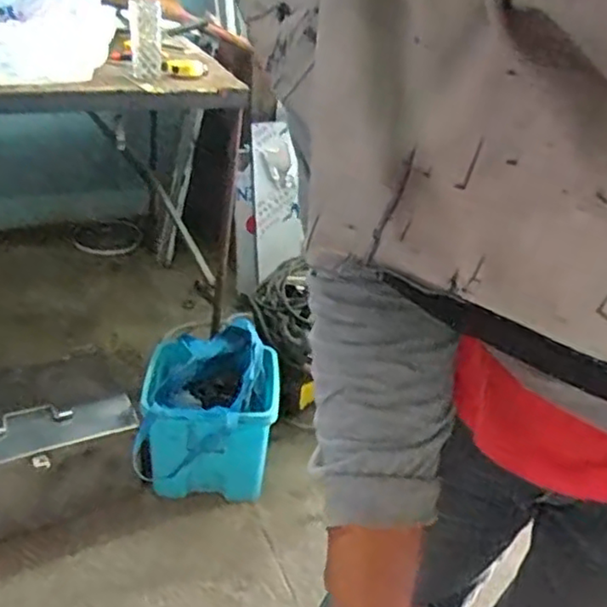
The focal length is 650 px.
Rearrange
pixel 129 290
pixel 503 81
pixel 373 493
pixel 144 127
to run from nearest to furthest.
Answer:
pixel 503 81 < pixel 373 493 < pixel 144 127 < pixel 129 290

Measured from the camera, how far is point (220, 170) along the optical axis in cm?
175.5

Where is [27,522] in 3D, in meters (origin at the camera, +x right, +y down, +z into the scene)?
(-0.523, 0.415, 1.197)

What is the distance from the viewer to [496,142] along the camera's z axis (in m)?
0.231

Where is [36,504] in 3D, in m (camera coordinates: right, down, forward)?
(-0.510, 0.383, 1.206)

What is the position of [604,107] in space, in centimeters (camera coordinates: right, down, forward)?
(8.0, -5.2, 17.6)

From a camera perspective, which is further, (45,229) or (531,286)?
(45,229)

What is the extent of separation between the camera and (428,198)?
9.84 inches

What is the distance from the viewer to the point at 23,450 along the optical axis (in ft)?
3.848

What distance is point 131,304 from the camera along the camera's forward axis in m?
2.129

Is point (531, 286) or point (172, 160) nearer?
point (531, 286)

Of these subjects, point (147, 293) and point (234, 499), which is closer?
point (234, 499)

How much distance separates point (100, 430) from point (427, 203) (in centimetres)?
115.6

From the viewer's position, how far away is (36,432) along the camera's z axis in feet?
3.966

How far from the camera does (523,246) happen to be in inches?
9.53

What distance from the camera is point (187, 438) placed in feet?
4.015

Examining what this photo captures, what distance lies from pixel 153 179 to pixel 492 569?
160.8cm

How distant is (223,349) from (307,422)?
35.0 centimetres

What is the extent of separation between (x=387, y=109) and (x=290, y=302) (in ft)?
4.204

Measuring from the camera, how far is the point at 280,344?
147.5 centimetres

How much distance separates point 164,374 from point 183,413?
108 mm

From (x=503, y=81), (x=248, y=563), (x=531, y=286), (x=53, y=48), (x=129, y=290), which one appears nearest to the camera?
(x=503, y=81)

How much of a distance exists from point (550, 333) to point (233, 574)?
1160mm
